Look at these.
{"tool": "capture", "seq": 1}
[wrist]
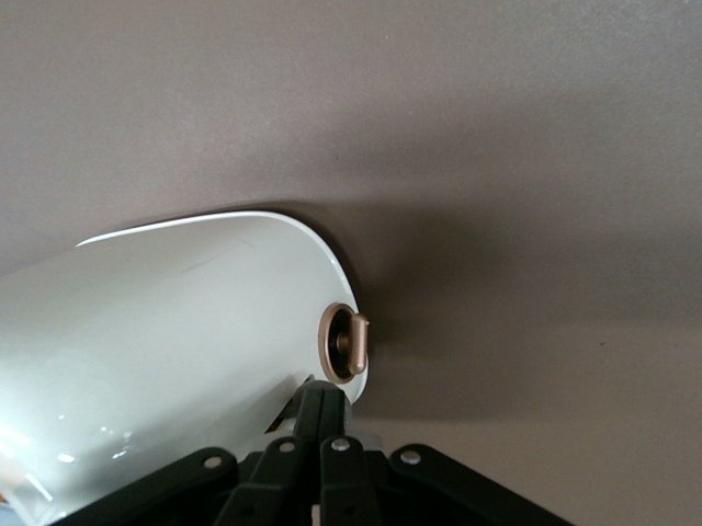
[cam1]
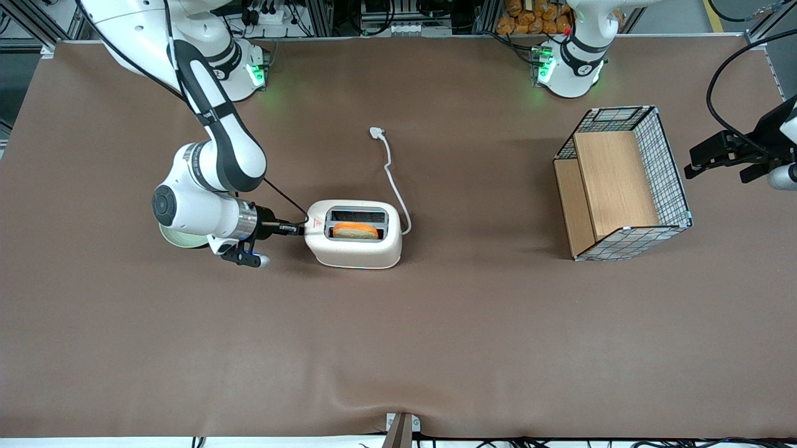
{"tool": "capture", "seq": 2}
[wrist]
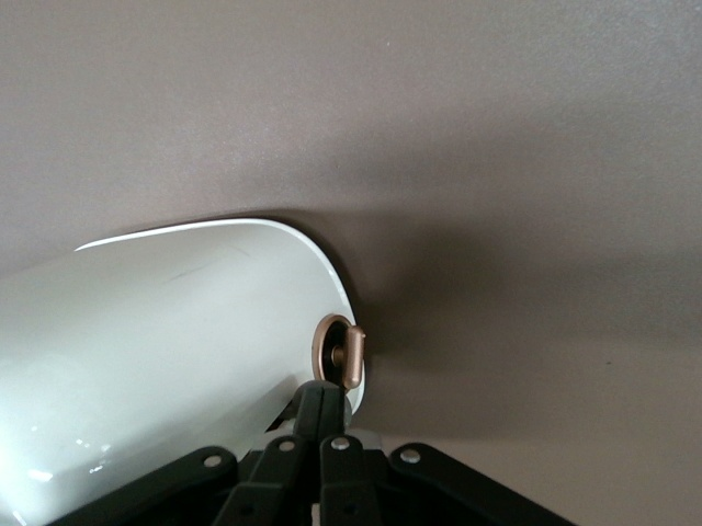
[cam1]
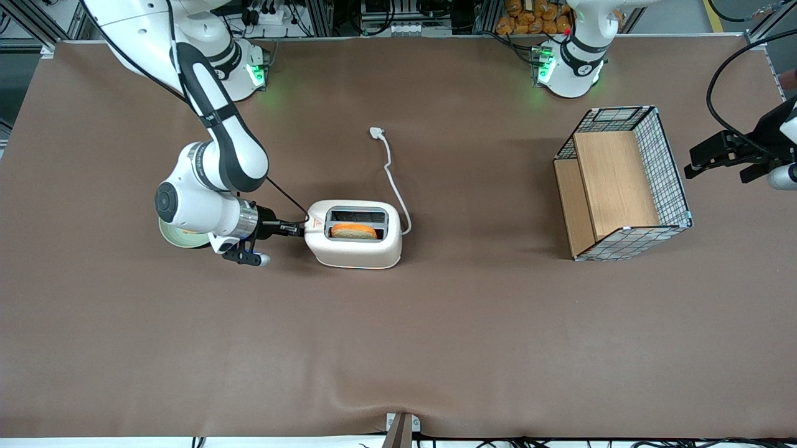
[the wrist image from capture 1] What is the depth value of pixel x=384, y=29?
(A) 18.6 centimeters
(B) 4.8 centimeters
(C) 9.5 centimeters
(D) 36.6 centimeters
(A) 18.6 centimeters

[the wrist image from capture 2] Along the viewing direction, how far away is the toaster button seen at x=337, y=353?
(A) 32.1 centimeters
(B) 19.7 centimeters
(B) 19.7 centimeters

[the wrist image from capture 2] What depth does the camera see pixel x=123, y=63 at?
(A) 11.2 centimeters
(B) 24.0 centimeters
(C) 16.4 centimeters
(B) 24.0 centimeters

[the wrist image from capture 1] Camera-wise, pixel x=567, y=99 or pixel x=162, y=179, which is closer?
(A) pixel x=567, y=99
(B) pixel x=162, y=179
(A) pixel x=567, y=99

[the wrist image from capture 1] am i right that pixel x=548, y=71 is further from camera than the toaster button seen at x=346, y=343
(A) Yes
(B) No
(B) No

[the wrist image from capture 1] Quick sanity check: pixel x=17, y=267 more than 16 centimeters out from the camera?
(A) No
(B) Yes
(B) Yes

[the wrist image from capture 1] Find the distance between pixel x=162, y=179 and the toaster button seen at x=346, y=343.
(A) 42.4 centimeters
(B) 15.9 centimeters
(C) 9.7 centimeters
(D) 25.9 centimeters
(B) 15.9 centimeters

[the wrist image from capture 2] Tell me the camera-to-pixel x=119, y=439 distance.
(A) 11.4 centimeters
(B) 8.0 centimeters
(A) 11.4 centimeters

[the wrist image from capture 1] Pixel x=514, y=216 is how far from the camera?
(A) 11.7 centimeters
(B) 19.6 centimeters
(B) 19.6 centimeters

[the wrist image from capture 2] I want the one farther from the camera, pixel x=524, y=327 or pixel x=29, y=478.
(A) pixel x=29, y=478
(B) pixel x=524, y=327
(B) pixel x=524, y=327

